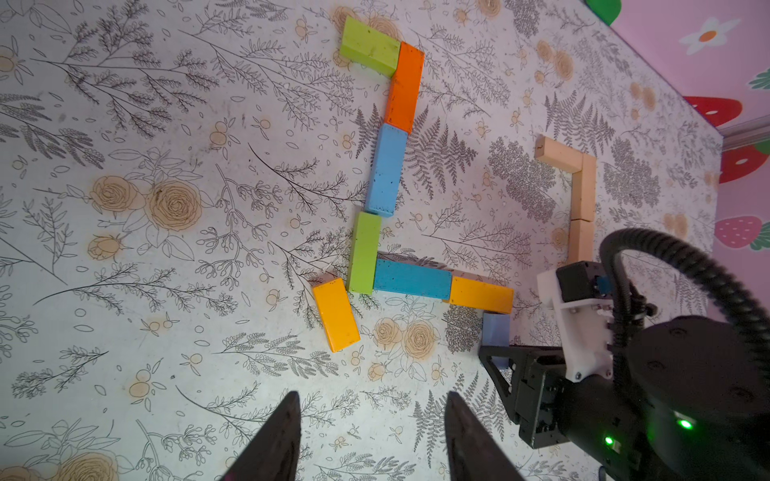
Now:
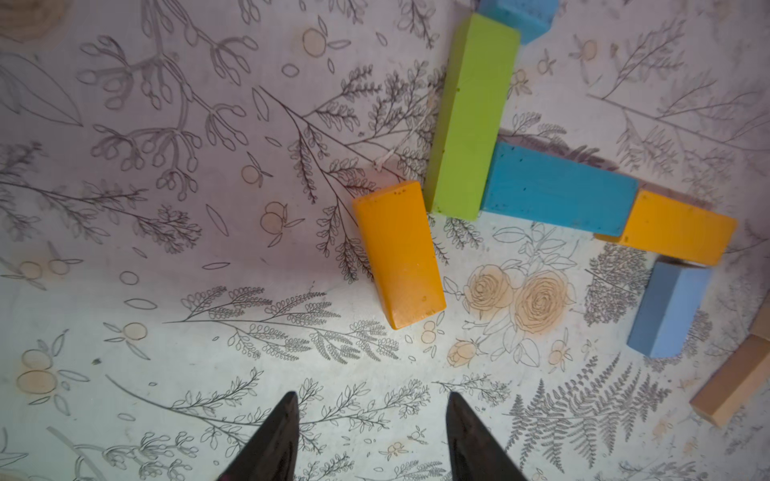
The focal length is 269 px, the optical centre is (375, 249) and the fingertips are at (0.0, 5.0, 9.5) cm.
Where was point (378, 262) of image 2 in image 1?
[325, 318]
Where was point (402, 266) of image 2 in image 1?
[335, 318]
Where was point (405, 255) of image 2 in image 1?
[337, 312]
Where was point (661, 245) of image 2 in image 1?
[474, 303]
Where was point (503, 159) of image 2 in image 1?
[380, 266]
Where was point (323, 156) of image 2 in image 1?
[297, 268]
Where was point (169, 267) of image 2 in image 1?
[219, 323]
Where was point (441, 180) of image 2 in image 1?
[352, 276]
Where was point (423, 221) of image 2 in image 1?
[345, 295]
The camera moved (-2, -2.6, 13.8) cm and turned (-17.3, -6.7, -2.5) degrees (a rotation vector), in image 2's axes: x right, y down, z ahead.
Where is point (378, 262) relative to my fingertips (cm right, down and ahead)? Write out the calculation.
Same point in image 1: (325, 318)
Lens distortion: small, but non-square pixels can throw off triangulation
Estimated depth ~ 11.7 cm
Right of the camera = (x - centre x) * depth / focal length = (378 - 375) * 11.7 / 269 = 0.1 cm
Down from the camera = (y - centre y) * depth / focal length = (262 - 249) * 11.7 / 269 = 0.6 cm
From the fingertips = (right, down, depth) - fingertips = (0.1, 0.6, 11.7) - (0.0, 5.0, 9.5) = (0.1, -4.4, 2.2) cm
Between the fingers? no
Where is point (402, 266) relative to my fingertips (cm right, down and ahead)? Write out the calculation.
Same point in image 1: (335, 318)
Lens distortion: small
Corrected for the turn = (335, 318) rotated by (17.3, 6.7, 2.5) degrees = (367, 234)
Parallax in x = 367 - 402 = -35 px
Pixels from centre = 367 - 375 = -8 px
Depth = (focal length * move right - pixels from centre * move ahead) / parallax = (269 * (-2) - (-8) * 13.8) / (-35) = (-538 - (-110.4)) / (-35) = -427.6 / (-35) = 12.2 cm
Right of the camera = (x - centre x) * depth / focal length = (402 - 375) * 12.2 / 269 = 1.2 cm
Down from the camera = (y - centre y) * depth / focal length = (266 - 249) * 12.2 / 269 = 0.8 cm
From the fingertips = (right, down, depth) - fingertips = (1.2, 0.8, 12.2) - (0.0, 5.0, 9.5) = (1.2, -4.2, 2.7) cm
Between the fingers? no
